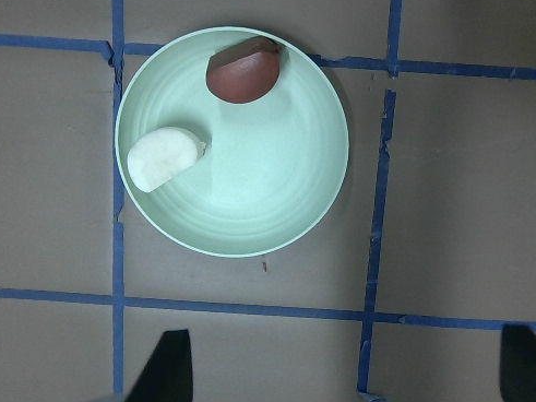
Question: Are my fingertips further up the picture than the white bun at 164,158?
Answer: no

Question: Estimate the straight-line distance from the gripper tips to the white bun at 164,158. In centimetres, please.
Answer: 28.8

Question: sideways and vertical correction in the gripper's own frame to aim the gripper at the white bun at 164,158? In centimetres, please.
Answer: 12.8 to the left and 3.0 up

